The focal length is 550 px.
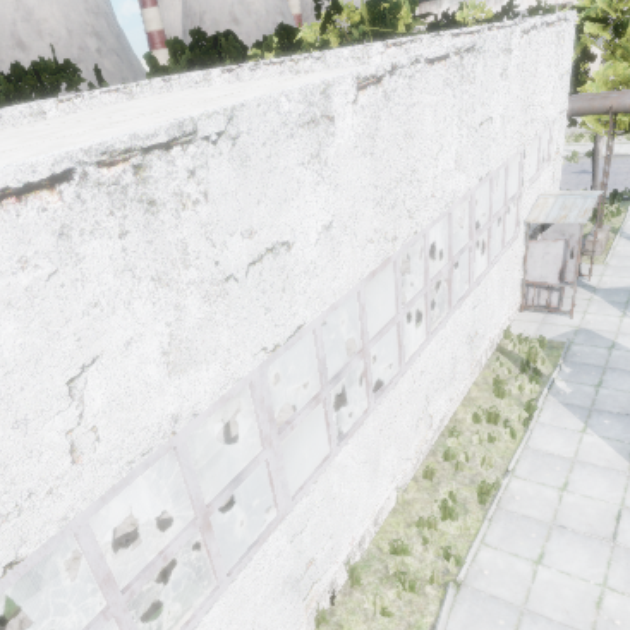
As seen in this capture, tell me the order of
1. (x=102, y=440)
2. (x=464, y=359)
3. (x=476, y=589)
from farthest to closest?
(x=464, y=359)
(x=476, y=589)
(x=102, y=440)

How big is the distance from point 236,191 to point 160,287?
140 cm

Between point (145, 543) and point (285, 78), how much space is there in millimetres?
18348

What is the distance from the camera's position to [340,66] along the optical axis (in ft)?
73.7

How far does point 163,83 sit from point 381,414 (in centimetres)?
2343

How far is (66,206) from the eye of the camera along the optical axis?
417 centimetres

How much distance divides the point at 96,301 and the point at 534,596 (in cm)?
851

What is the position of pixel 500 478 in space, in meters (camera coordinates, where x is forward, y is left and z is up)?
(11.12, -3.72, -3.32)

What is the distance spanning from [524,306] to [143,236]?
1534 cm

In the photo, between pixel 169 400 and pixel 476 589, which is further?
pixel 476 589

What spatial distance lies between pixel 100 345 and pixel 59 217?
1097mm

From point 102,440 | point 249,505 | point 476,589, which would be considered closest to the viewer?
point 102,440

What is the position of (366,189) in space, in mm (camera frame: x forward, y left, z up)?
(8232, -721, 1793)

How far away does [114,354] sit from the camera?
4.69 meters

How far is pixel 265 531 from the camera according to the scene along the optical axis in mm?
7224

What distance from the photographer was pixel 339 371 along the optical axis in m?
8.46

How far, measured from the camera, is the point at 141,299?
489 centimetres

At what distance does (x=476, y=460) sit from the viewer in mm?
12049

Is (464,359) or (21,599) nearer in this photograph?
(21,599)

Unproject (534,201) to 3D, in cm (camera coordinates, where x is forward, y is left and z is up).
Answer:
(1745, -659, 336)

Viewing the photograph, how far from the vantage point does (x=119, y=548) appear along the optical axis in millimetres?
10676

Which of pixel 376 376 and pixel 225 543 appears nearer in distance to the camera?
pixel 225 543

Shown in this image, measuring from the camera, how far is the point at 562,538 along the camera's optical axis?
9968mm
